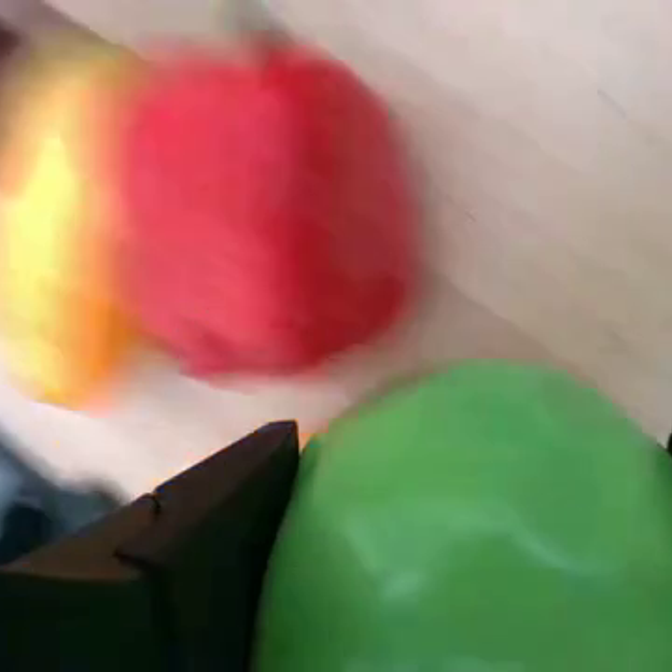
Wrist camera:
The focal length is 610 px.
[request] The red fruit seen at (x=260, y=208) sideways from the fingers: how far (cm)? Roughly is fine.
[reply] left 5 cm
[request] 9 cm forward along the gripper axis — would that still leave it short of the red fruit seen at (x=260, y=208)?
[reply] no
[request] Measure the gap from the fingertips to the round green fruit seen at (x=503, y=532). (in cm) Roughly is fine.
[reply] 4 cm
